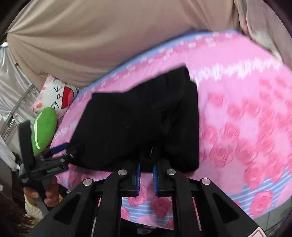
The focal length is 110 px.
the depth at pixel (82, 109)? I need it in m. About 0.522 m
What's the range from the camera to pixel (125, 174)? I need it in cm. About 7.6 cm
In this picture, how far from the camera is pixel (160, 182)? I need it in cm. About 7.2 cm
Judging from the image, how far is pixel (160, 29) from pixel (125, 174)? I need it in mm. About 546 mm
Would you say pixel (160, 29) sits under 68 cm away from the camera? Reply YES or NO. YES
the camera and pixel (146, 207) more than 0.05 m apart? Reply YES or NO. YES
